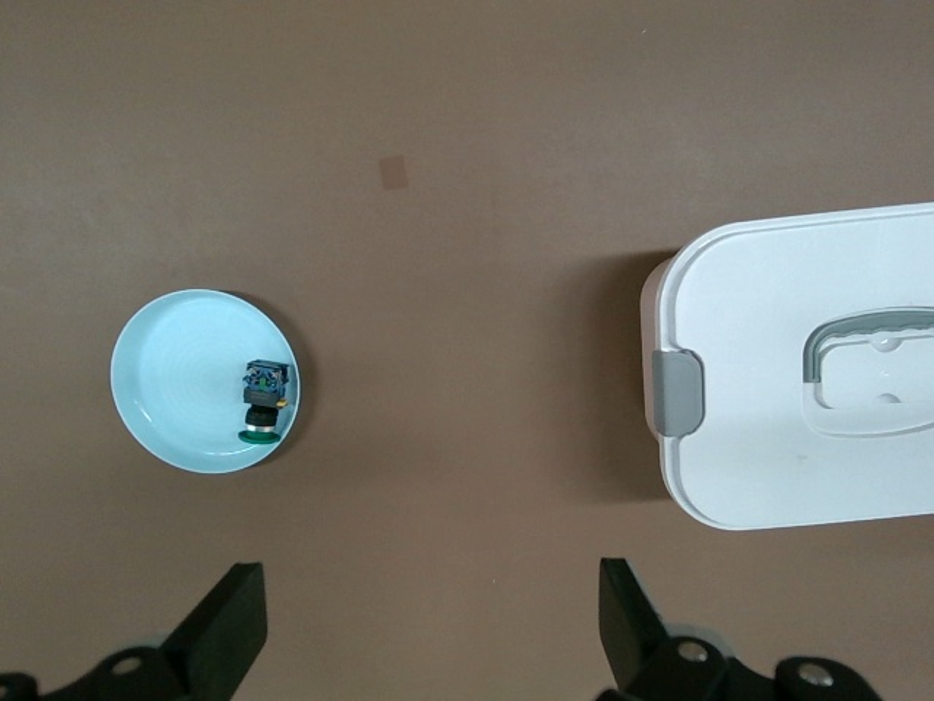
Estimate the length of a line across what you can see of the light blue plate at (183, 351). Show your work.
Real size ≈ 18.2 cm
Edges: (205, 291), (205, 472)
Size in the image = 472 − 291 = 181 px
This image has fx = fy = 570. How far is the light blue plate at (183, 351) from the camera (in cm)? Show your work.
Depth = focal length × real size / size in the image = 570 × 18.2 / 181 = 57.3 cm
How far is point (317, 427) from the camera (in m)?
0.58
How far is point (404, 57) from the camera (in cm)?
51.7
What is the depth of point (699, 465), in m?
0.42
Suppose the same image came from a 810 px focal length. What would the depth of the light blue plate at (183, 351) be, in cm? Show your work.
Depth = focal length × real size / size in the image = 810 × 18.2 / 181 = 81.4 cm
